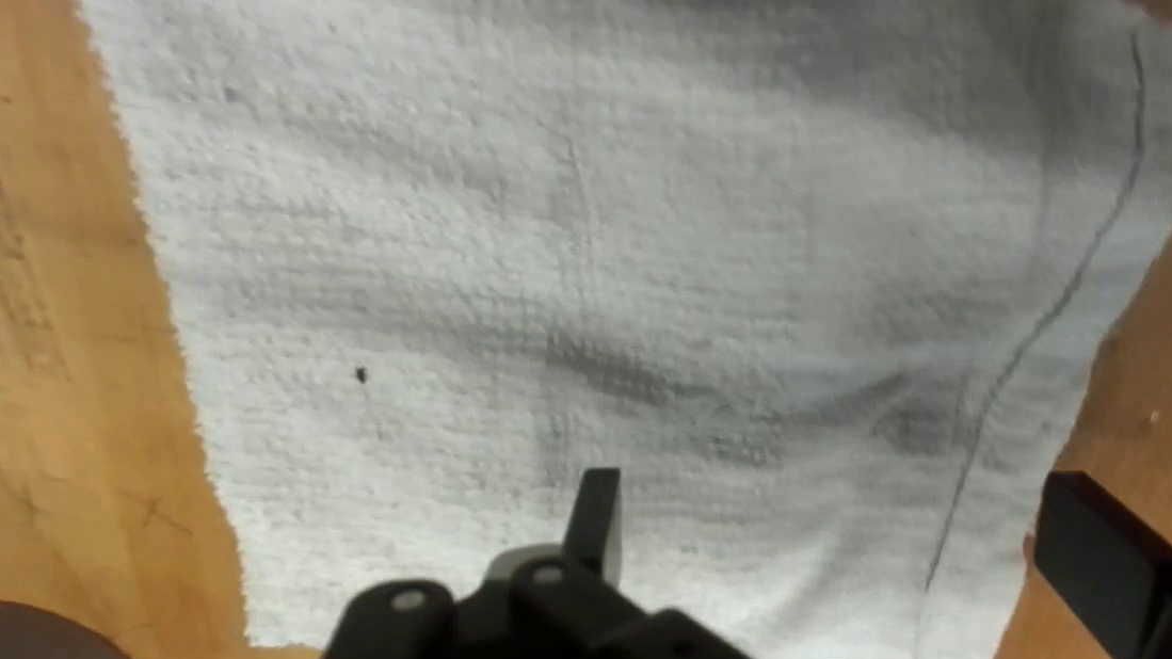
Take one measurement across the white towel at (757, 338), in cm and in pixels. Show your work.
True size ~ 22.7 cm
Edge pixels: (179, 338), (1103, 338)
Size in the image = 1103 - 179 = 924 px
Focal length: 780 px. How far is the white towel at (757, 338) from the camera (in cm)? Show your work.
Depth = focal length * true size / size in the image = 780 * 22.7 / 924 = 19.2 cm
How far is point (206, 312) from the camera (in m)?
0.195
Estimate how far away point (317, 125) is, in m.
0.167
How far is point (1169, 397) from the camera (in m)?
0.190
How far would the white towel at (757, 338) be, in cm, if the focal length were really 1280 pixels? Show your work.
Depth = focal length * true size / size in the image = 1280 * 22.7 / 924 = 31.4 cm
